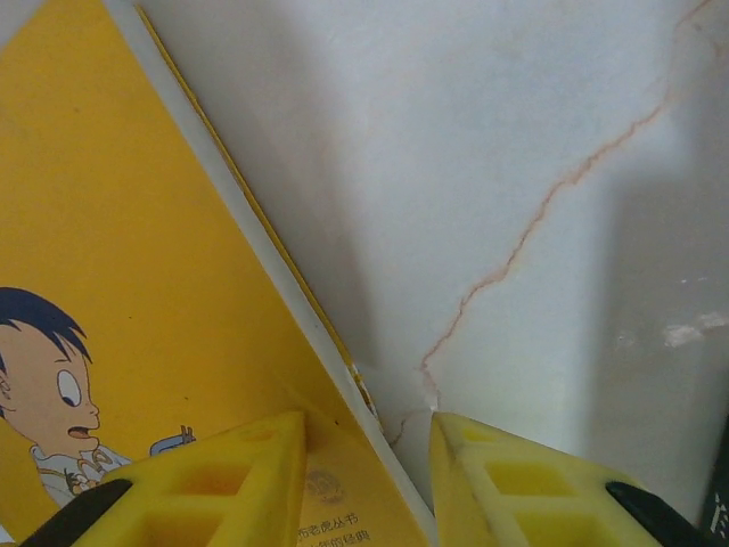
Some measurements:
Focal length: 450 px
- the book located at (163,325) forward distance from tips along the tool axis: 10 mm.
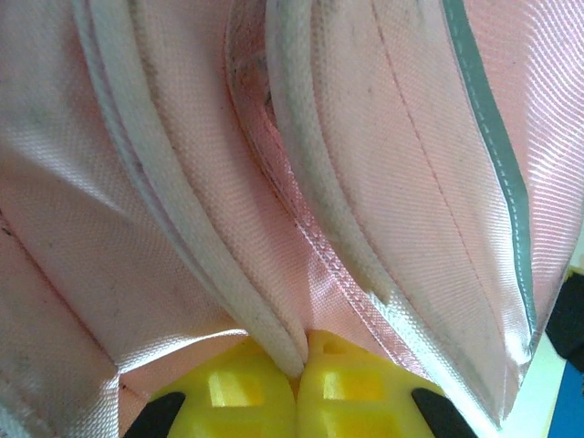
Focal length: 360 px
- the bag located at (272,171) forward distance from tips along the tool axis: 9 mm.
